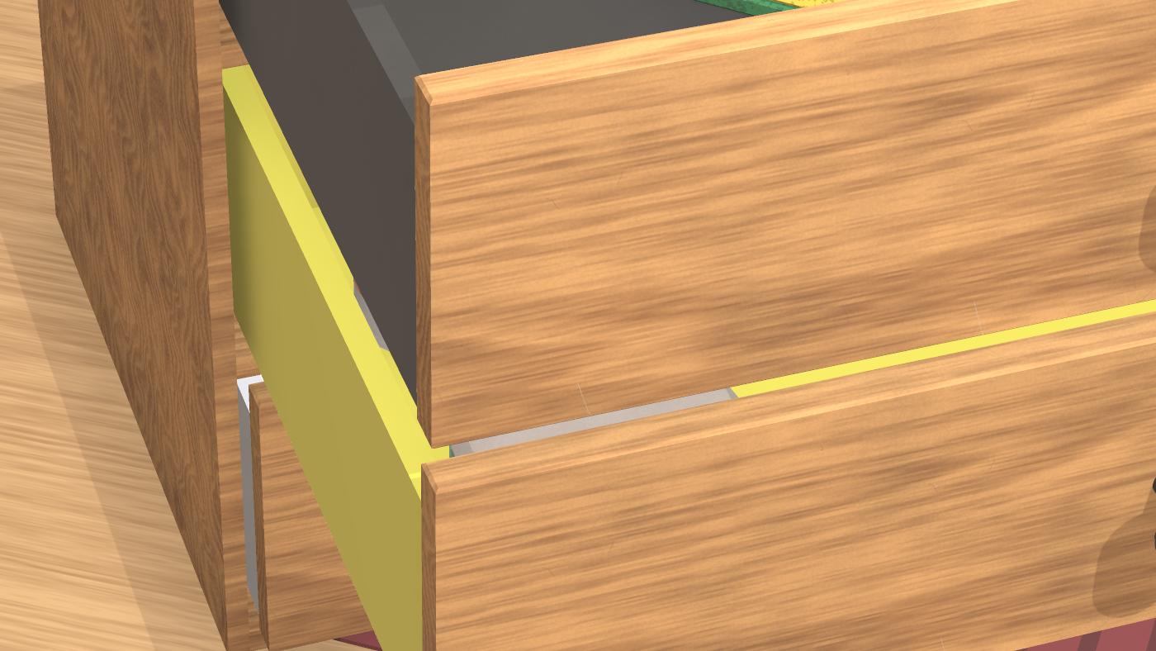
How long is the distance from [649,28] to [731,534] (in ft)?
0.559

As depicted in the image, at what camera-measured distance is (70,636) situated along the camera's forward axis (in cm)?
115.0

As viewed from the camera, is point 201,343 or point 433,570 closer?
point 433,570

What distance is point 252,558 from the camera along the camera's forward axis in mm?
1141

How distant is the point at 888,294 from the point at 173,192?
11.06 inches

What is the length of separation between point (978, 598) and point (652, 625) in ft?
0.316

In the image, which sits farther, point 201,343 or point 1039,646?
point 1039,646

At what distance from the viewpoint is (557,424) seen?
992 millimetres

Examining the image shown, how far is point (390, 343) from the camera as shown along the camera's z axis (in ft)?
2.926

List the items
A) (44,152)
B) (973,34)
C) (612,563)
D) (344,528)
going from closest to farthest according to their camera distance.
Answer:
1. (973,34)
2. (612,563)
3. (344,528)
4. (44,152)

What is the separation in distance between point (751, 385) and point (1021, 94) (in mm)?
225

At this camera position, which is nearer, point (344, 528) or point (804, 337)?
point (804, 337)

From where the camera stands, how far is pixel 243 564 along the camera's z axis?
1122 mm

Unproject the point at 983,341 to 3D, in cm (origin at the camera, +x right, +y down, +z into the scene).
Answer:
(12.4, 0.5, 108.2)

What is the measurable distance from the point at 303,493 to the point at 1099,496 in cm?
26.9

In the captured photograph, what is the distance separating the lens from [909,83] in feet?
2.768

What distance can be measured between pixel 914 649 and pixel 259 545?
0.802ft

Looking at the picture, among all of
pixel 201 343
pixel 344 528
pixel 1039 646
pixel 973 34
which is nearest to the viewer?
pixel 973 34

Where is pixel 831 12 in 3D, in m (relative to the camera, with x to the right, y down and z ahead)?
(0.060, -0.073, 0.832)

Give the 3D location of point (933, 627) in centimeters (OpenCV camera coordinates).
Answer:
(9.6, 8.2, 95.9)

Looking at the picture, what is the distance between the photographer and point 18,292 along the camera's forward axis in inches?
50.88

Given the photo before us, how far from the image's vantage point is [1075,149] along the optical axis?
0.875 meters

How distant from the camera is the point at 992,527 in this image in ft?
3.093
